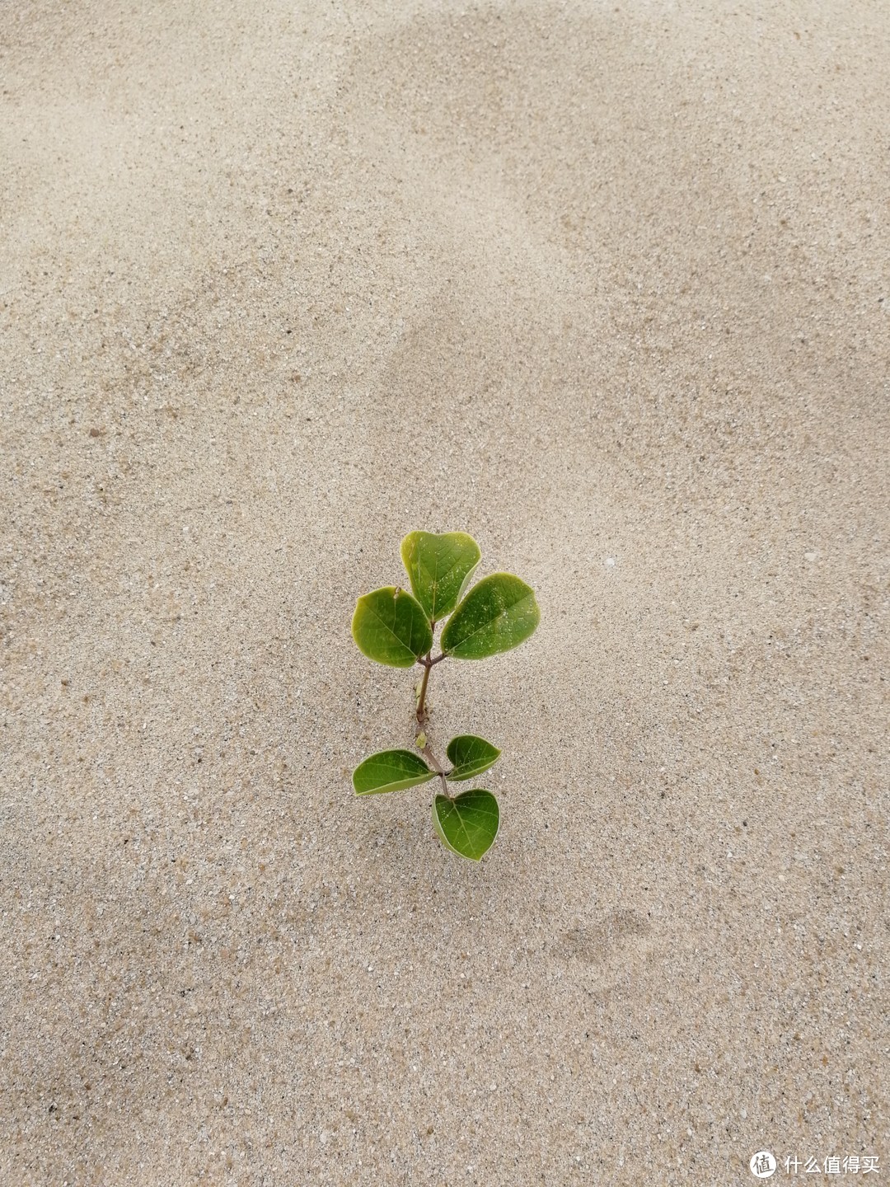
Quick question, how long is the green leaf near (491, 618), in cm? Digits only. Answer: 4.9
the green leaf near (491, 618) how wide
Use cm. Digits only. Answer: 3.2
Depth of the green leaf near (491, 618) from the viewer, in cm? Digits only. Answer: 49.5
